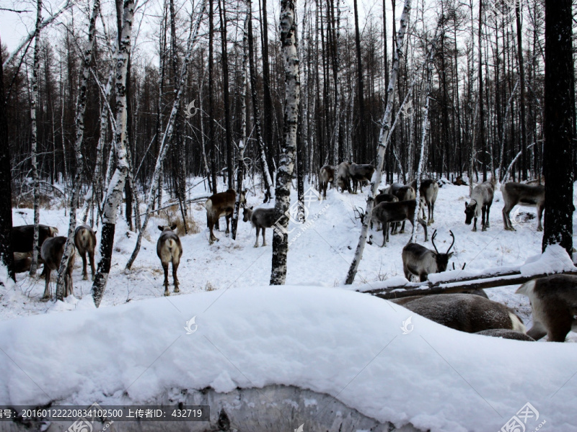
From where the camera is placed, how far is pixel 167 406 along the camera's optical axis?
6.96 ft

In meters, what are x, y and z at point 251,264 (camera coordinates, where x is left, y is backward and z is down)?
(1.07, -10.14, 1.41)

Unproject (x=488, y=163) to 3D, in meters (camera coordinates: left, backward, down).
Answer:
(-17.94, -30.65, -4.69)

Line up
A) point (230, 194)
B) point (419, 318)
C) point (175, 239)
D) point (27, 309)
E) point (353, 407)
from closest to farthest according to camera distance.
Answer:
point (353, 407) < point (419, 318) < point (27, 309) < point (175, 239) < point (230, 194)

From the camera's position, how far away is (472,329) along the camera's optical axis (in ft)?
11.7

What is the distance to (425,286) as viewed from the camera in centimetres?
498

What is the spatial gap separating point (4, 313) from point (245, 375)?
6704mm

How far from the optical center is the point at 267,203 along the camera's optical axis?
624 inches

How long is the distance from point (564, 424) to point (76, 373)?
267 cm

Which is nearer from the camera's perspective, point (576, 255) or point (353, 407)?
point (353, 407)

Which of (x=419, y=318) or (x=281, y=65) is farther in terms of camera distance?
(x=281, y=65)

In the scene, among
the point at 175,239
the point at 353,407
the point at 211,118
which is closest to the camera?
the point at 353,407

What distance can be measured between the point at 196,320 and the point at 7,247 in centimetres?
761

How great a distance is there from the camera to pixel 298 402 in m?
2.03

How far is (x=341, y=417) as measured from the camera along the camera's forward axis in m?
1.93

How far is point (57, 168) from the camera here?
118 ft

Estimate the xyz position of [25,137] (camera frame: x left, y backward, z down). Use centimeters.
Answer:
(2420, -3295, -722)

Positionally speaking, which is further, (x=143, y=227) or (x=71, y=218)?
(x=143, y=227)

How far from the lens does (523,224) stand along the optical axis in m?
11.5

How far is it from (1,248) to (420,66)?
12530 millimetres

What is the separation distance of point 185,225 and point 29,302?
674 cm

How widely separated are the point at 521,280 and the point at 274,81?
26.4 meters

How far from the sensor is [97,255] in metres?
10.9
